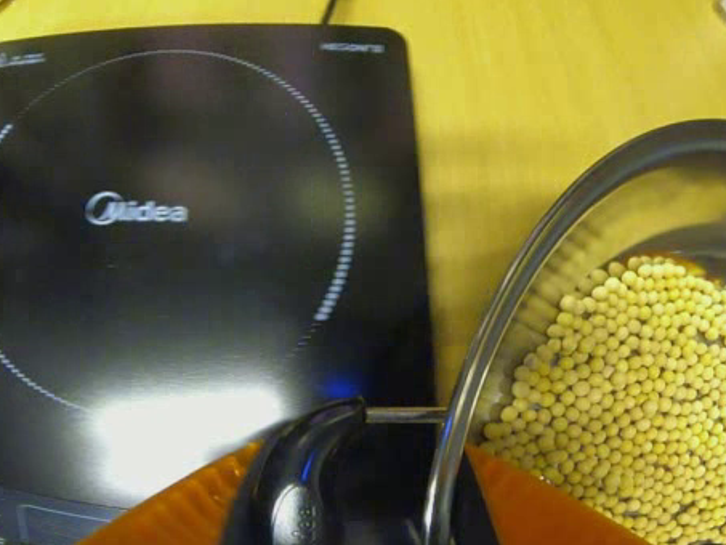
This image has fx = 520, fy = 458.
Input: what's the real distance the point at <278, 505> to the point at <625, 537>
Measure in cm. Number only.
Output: 8.0
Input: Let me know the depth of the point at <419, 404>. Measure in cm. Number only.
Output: 17.2
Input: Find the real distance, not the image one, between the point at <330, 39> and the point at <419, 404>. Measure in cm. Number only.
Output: 17.7
